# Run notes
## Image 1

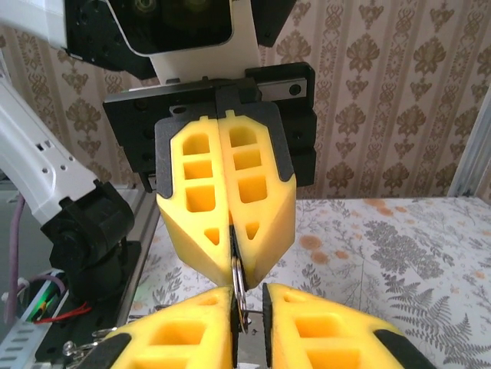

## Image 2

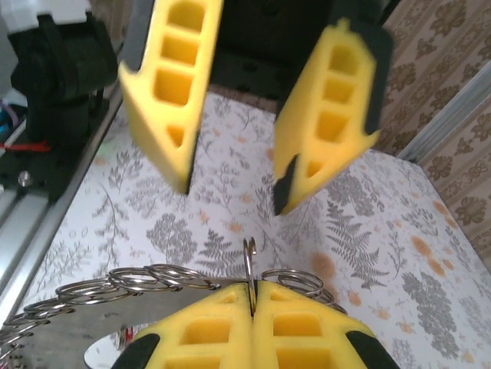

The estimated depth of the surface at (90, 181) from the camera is 14.0 inches.
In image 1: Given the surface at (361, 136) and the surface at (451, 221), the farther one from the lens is the surface at (361, 136).
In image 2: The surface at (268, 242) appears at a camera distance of 15.8 inches.
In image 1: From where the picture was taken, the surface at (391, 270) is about 18.1 inches away.
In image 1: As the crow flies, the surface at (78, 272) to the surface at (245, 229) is 12.7 inches.
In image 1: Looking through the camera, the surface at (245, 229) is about 3.9 inches away.
